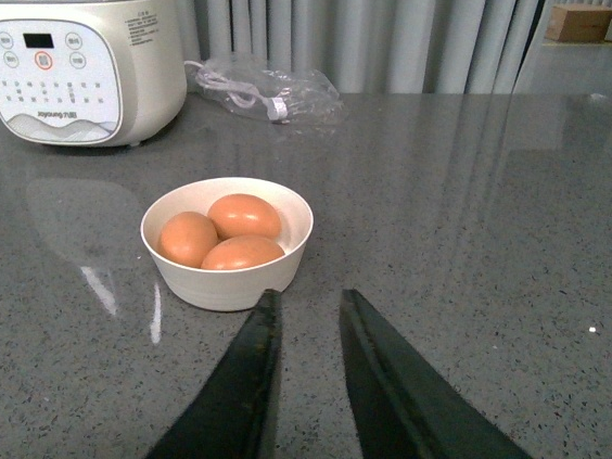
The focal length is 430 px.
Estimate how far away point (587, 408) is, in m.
0.22
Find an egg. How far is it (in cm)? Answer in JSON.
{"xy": [189, 237], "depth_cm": 29.0}
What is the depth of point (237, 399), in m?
0.07
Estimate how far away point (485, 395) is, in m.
0.23
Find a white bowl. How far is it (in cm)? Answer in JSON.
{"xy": [237, 290], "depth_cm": 26.4}
